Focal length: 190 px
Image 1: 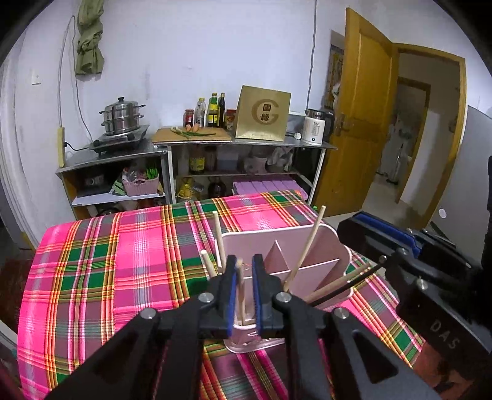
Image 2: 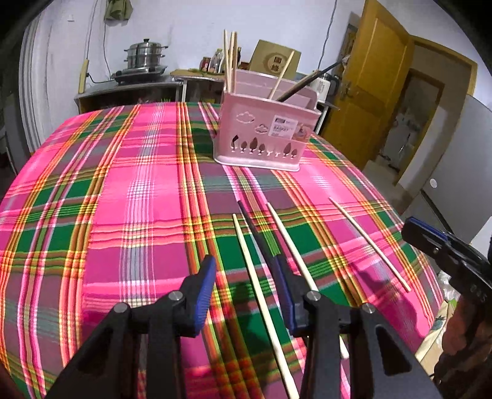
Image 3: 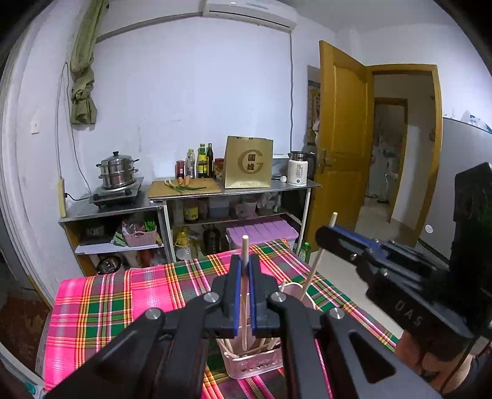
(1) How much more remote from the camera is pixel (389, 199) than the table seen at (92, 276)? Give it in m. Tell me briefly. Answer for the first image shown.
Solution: Close to 2.08 meters.
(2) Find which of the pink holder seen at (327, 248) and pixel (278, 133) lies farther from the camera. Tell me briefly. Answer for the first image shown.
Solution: Pixel (278, 133).
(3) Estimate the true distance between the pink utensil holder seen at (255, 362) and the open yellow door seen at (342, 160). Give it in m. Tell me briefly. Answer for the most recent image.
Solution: 1.64 meters or so.
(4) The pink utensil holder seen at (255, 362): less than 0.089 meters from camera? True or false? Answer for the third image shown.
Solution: false
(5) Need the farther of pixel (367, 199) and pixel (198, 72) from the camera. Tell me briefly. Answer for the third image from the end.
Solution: Probably pixel (367, 199).
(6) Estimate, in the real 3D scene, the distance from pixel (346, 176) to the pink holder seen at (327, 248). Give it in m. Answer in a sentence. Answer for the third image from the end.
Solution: I'd say 1.54 meters.
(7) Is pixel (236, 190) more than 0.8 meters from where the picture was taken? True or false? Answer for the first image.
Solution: true
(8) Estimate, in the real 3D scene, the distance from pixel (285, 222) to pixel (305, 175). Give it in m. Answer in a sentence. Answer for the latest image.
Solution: That's roughly 0.52 meters.
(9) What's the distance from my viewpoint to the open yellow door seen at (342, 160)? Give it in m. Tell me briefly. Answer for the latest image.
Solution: Approximately 1.45 meters.
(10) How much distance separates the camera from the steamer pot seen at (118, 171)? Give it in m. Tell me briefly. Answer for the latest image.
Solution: Around 0.96 meters.
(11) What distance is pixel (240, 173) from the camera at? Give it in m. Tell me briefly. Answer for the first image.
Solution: About 1.40 meters from the camera.
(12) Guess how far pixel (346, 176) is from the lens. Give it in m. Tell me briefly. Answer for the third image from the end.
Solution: 1.49 meters, roughly.
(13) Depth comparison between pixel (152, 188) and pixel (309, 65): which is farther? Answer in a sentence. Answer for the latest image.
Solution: Pixel (309, 65) is the more distant one.
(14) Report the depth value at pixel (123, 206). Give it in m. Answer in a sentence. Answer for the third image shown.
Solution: It's 0.93 meters away.
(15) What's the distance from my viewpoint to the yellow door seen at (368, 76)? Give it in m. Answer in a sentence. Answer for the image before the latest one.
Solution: The depth is 1.02 meters.
